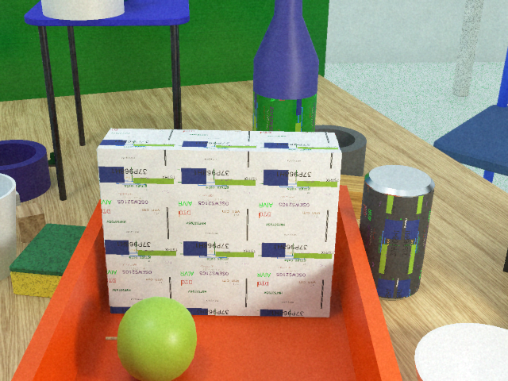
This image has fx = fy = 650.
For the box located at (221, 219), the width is 20.6cm.
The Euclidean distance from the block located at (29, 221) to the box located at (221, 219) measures 27.1cm.
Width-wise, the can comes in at 6.4cm.
